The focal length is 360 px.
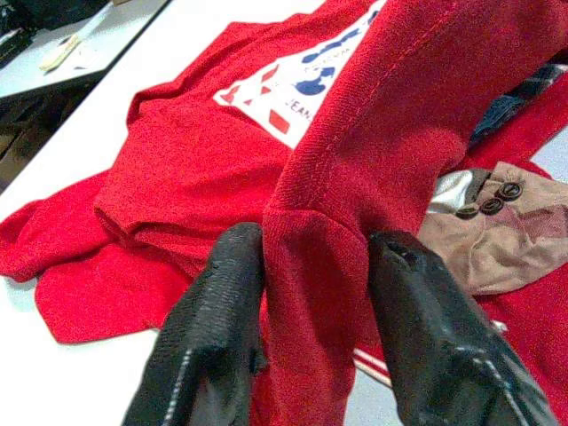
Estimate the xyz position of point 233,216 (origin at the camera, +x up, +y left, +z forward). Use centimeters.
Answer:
(-0.3, 3.4, 24.4)

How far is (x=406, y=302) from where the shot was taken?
6.8cm

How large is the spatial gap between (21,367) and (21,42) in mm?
1154

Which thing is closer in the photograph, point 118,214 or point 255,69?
point 118,214

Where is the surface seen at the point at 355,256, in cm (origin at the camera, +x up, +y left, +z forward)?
(-1.0, -1.7, 8.6)

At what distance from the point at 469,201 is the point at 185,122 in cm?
27.1

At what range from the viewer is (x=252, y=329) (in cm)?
6.9

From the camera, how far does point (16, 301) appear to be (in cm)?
37.2

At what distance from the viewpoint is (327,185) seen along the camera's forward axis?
0.263ft

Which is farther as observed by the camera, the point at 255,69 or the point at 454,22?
the point at 255,69

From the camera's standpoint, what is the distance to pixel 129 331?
11.16 inches

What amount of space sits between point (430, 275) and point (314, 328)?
0.037m

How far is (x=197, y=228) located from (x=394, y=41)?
7.76 inches

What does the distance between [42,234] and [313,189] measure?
39.9 centimetres

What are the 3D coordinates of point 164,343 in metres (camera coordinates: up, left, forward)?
(-0.021, 0.019, 0.059)

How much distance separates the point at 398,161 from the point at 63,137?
61.5 cm

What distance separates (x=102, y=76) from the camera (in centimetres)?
70.4

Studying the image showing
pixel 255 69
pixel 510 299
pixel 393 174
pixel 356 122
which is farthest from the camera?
pixel 255 69

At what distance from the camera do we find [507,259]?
18.2 centimetres

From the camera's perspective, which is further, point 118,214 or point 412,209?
point 118,214

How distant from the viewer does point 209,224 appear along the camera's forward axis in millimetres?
248

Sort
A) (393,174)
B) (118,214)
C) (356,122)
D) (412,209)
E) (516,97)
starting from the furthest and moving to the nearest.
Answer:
1. (118,214)
2. (516,97)
3. (412,209)
4. (393,174)
5. (356,122)

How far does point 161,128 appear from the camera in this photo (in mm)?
400
